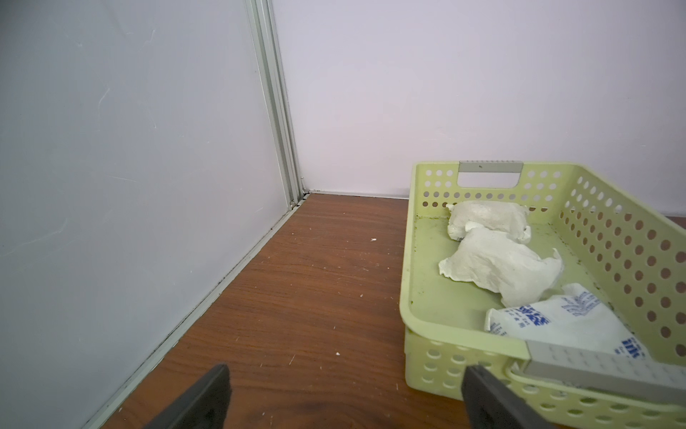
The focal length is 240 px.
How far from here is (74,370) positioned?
215mm

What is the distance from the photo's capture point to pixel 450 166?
1.175 ft

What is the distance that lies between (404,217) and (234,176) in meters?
0.287

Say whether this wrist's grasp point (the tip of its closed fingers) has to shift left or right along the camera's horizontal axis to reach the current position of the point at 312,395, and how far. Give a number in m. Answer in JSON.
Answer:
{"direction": "left", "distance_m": 0.025}

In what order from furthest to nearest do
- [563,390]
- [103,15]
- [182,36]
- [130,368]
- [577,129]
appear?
[577,129], [182,36], [130,368], [103,15], [563,390]

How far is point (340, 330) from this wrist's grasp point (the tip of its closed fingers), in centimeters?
15.2

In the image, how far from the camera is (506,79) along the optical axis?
1.201ft

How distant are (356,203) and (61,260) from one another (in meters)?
0.375

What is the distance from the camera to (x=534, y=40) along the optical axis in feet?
1.103

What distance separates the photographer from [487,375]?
0.281ft

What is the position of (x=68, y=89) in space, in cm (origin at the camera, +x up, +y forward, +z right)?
(11.2, 20.4, -23.3)

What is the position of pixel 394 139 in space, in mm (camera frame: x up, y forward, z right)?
(161, 459, 97)

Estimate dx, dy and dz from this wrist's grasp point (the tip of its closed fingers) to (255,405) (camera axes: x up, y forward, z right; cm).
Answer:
(-7.9, 9.6, -7.0)

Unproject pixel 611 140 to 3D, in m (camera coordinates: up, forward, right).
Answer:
(0.128, 0.360, 0.400)

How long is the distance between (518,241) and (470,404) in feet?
0.881

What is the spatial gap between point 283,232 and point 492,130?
383 mm

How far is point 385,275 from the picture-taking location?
11.73 inches

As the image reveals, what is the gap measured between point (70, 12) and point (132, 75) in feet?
0.169

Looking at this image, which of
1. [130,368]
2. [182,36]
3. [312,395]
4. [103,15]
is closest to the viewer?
[312,395]

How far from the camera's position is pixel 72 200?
0.694 ft

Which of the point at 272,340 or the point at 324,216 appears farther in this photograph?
the point at 324,216

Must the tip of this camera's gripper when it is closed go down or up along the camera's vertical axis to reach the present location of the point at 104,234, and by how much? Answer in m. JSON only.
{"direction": "up", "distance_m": 0.048}

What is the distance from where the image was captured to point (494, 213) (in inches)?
12.32

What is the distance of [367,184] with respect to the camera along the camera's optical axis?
0.514 m

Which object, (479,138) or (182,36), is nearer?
(182,36)

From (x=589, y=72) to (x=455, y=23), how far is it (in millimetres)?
193

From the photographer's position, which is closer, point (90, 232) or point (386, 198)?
point (90, 232)
